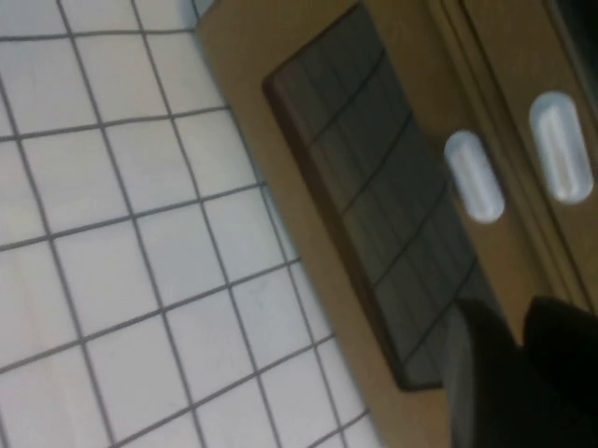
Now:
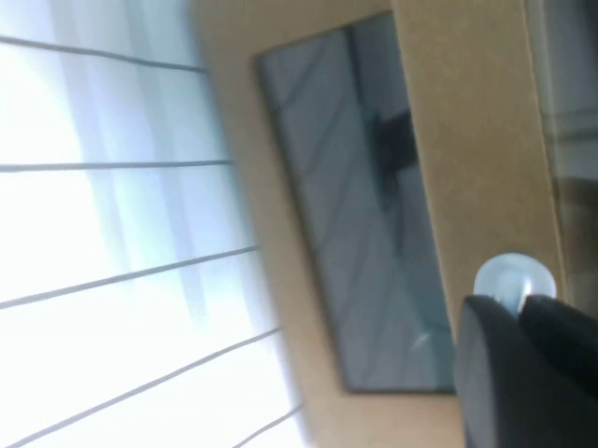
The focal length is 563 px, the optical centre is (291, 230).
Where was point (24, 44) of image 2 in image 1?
[51, 132]
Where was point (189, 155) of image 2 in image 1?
[219, 186]
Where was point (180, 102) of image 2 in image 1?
[204, 141]
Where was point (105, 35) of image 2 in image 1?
[122, 105]
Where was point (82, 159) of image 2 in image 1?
[116, 213]
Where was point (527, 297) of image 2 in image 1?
moved
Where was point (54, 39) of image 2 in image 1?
[77, 121]
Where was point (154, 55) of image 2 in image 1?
[172, 108]
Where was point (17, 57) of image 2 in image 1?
[47, 145]
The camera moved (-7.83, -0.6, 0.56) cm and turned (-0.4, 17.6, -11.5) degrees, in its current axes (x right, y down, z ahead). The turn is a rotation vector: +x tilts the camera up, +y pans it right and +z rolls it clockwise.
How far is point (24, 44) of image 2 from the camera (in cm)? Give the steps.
Match in image 1: (51, 132)
Lens distortion: small
With the camera's turn undone = (51, 132) rotated by (0.4, -17.6, 11.5) degrees = (-159, 32)
Disparity in x = -159 - 24 = -183 px
Pixels from centre = -159 - 291 = -450 px
Depth = (focal length * move right - pixels from centre * move ahead) / disparity = (563 * (-7.83) - (-450) * 0.56) / (-183) = (-4408.29 - (-252)) / (-183) = -4156.29 / (-183) = 22.7 cm
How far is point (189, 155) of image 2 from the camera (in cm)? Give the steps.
Match in image 1: (219, 186)
Lens distortion: small
With the camera's turn undone = (219, 186) rotated by (0.4, -17.6, 11.5) degrees = (43, 145)
Disparity in x = 43 - 189 = -146 px
Pixels from centre = 43 - 291 = -248 px
Depth = (focal length * move right - pixels from centre * move ahead) / disparity = (563 * (-7.83) - (-248) * 0.56) / (-146) = (-4408.29 - (-138.88)) / (-146) = -4269.41 / (-146) = 29.2 cm
